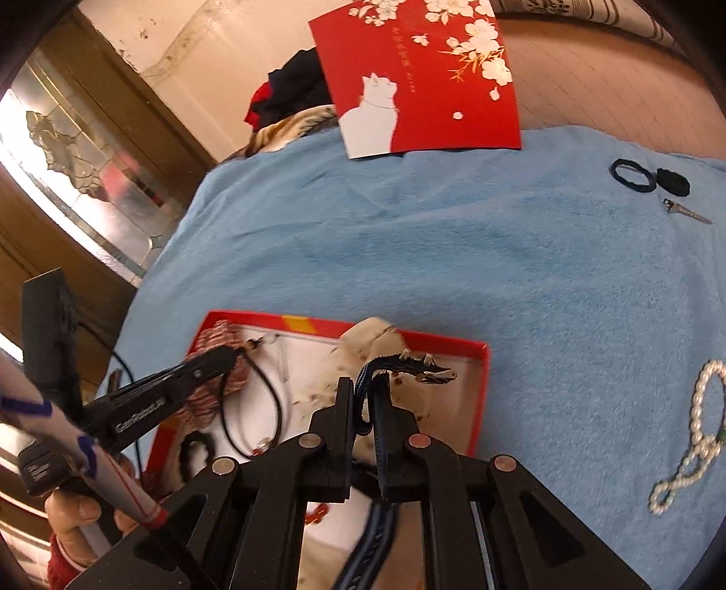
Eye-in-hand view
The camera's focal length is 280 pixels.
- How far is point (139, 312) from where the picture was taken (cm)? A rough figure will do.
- 45 centimeters
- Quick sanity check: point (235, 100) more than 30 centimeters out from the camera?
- yes
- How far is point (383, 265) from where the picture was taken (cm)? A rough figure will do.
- 23 centimeters
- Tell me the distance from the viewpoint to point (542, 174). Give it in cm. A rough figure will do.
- 21 centimeters
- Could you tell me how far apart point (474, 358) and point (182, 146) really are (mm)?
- 1173 millimeters
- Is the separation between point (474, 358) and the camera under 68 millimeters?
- no
